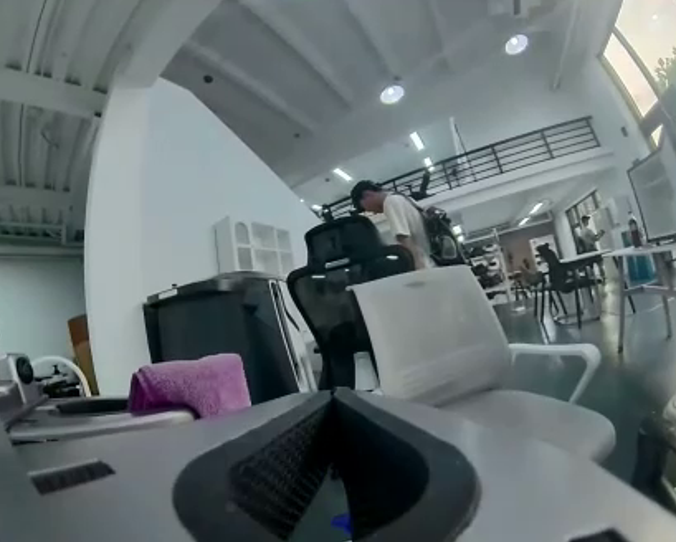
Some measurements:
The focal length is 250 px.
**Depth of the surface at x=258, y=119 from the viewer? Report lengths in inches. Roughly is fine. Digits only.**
213

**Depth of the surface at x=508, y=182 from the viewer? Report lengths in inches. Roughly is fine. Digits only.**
182

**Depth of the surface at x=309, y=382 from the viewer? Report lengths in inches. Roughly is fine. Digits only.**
51

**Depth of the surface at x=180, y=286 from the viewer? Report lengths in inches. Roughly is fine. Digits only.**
36

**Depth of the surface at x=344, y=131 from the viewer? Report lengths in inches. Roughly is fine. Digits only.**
237

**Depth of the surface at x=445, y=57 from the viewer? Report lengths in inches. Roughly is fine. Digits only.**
166

